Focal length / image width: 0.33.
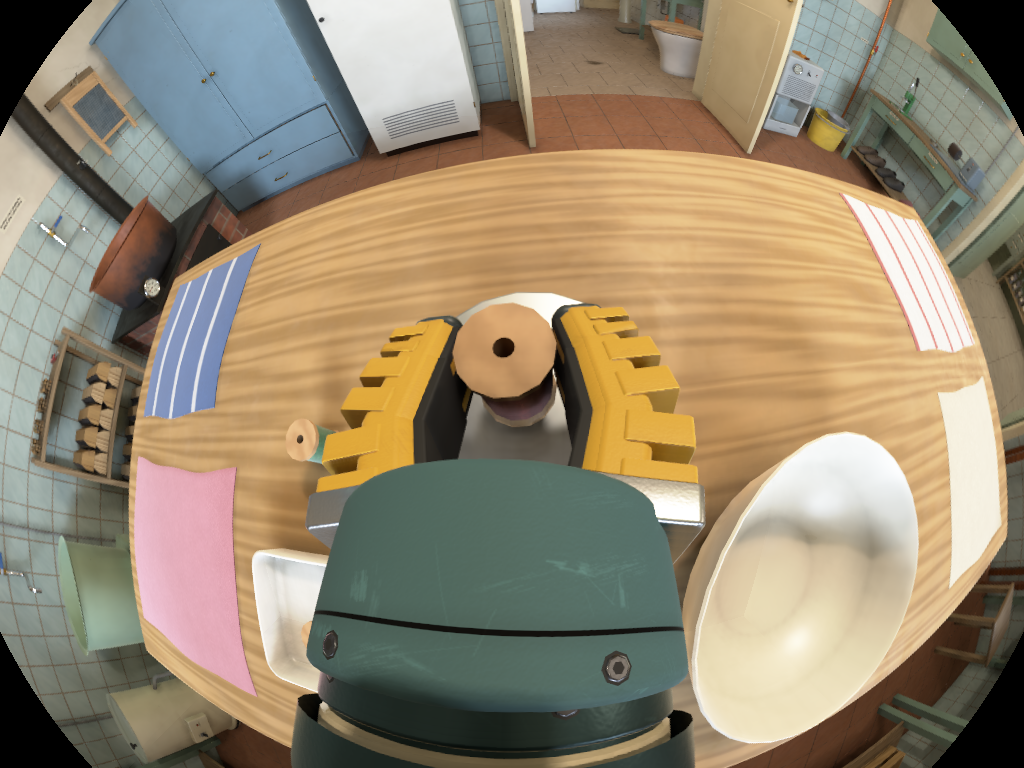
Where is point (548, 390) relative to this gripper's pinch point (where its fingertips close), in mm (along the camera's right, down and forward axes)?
(13, 9, 4)

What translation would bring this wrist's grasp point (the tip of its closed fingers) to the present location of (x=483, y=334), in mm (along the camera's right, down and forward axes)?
(-8, -9, -13)

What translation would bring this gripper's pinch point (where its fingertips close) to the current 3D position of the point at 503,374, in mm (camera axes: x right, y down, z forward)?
(-2, 4, -18)

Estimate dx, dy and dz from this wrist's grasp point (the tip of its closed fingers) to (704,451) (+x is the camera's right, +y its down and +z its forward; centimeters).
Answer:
(14.3, 5.7, 10.5)

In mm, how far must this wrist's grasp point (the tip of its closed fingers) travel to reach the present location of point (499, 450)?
51

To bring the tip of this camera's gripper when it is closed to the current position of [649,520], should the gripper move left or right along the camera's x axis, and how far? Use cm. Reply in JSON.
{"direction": "right", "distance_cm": 2.2}

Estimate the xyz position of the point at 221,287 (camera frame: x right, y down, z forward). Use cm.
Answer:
(-42.0, -13.9, 35.6)

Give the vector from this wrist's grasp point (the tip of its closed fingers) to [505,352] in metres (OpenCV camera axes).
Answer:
(-0.002, -0.004, -0.003)

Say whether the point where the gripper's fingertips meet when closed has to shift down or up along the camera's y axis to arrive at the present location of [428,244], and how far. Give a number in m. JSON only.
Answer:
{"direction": "up", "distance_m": 0.132}

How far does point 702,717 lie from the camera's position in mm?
149

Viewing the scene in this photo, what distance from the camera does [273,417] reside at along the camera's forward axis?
27.6cm

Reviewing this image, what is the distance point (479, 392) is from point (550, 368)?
2.2cm

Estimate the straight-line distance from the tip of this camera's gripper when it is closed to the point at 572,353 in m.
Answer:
0.029

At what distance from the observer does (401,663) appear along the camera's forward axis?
2.7 centimetres

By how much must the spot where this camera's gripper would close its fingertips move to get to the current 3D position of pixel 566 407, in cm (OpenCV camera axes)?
(1.8, 1.4, -0.9)

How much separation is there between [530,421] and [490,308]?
5.0 centimetres

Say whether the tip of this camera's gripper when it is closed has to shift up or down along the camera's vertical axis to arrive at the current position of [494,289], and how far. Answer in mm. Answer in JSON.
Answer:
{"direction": "up", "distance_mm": 74}

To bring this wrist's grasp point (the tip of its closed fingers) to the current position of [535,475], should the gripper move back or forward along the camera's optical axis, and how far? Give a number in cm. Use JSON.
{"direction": "back", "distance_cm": 7.3}

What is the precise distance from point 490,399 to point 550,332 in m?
0.027

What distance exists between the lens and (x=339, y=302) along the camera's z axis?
1.005 feet
